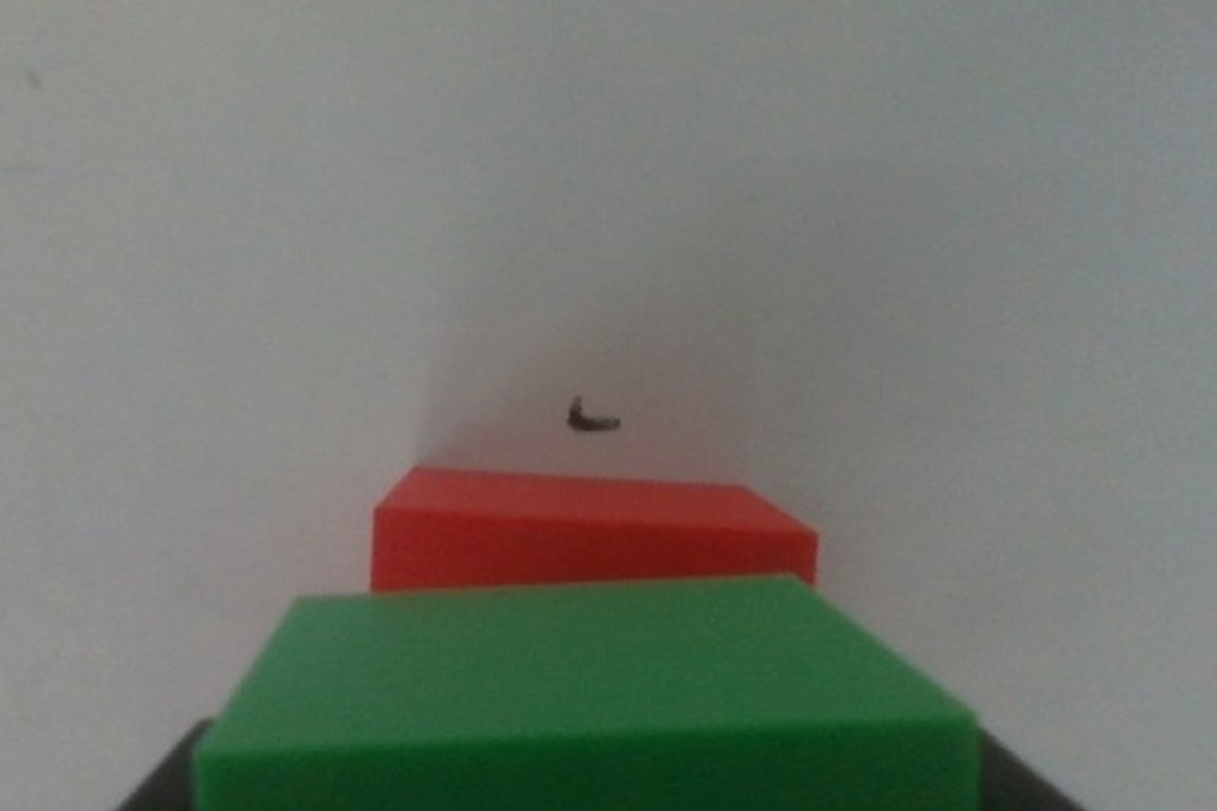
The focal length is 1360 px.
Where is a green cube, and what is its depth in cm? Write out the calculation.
Location: (573, 794)
Opposite edges: (197, 791), (974, 791)
Apparent span = 974 - 197 = 777 px
Real span ≈ 5.3 cm
Depth = focal length * real span / apparent span = 1360 * 5.3 / 777 = 9.3 cm
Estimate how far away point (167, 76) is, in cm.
18.9
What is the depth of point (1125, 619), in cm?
19.7
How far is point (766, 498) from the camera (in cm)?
19.5
